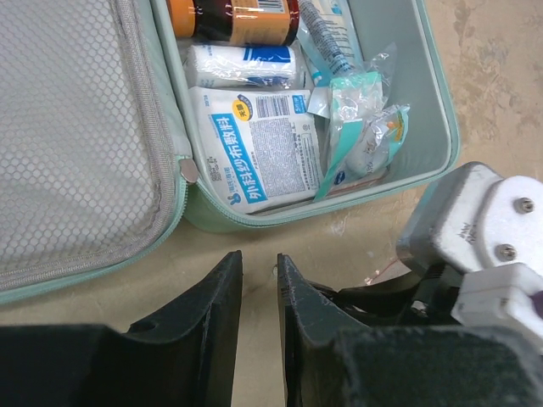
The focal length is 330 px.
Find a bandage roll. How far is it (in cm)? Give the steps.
Position in the image: (242, 67)
Opposite edges: (246, 88), (248, 48)
Apparent size = √((248 − 246)² + (88 − 48)²) = 40 px
Physical size ≈ 3.0 cm
Distance from the camera = focal length × physical size / apparent size = 330 × 3.0 / 40 = 24.8 cm
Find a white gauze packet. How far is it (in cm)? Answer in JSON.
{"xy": [255, 148], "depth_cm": 25.7}
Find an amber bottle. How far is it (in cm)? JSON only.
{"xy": [230, 15], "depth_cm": 23.4}
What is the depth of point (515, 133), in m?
0.472
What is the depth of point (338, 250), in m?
0.312
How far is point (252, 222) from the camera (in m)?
0.186
